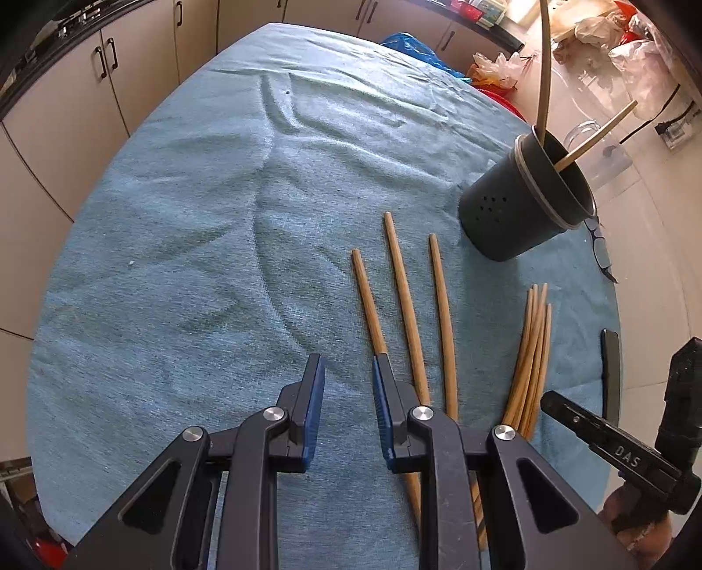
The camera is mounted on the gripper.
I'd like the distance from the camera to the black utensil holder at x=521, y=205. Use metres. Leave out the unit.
0.152

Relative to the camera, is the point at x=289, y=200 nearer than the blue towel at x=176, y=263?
No.

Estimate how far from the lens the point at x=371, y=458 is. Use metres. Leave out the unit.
0.135

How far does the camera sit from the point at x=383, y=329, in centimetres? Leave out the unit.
16.2

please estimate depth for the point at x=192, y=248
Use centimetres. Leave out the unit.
14.2

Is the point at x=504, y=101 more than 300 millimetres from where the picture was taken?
Yes.

